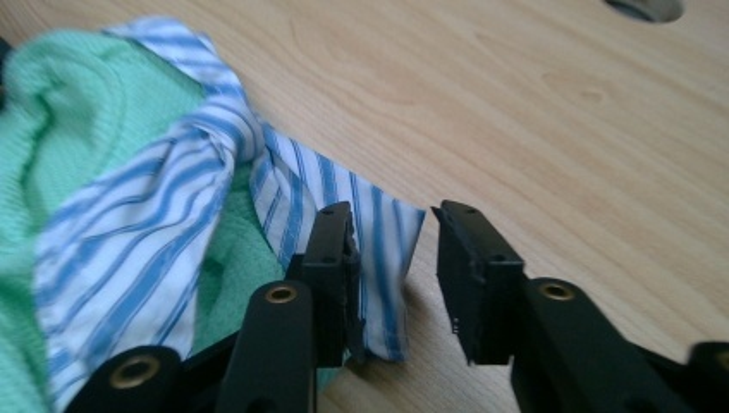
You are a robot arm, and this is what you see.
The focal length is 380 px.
Out of the point at (313, 80) and the point at (57, 164), which is closer in?

Of the point at (313, 80) and the point at (57, 164), the camera is closer to the point at (57, 164).

Tell me how far into the scene the point at (36, 295) sits, measured from the camera.

By my estimate, the point at (36, 295) is 8.7 cm from the camera.

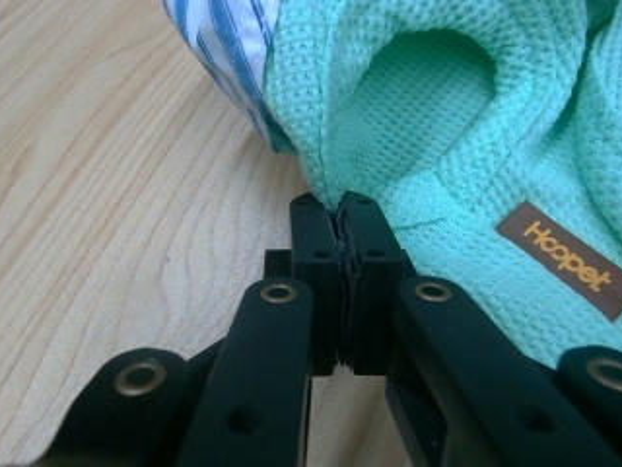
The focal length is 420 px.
Out of the point at (107, 100) and the point at (154, 228), which is closer in?

Of the point at (107, 100) and the point at (154, 228), the camera is closer to the point at (154, 228).

Tell me how far into the scene the point at (92, 238) sits, measured from the camera.

By my estimate, the point at (92, 238) is 12.4 cm from the camera.

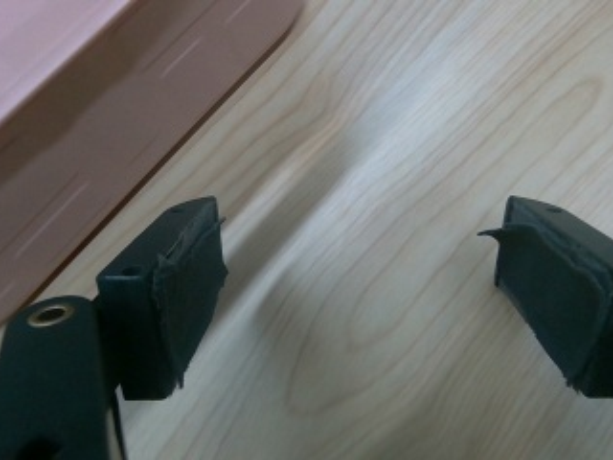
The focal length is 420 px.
Tell me how far into the scene the point at (359, 395) sits, measured from the camera.

By my estimate, the point at (359, 395) is 10.2 cm from the camera.

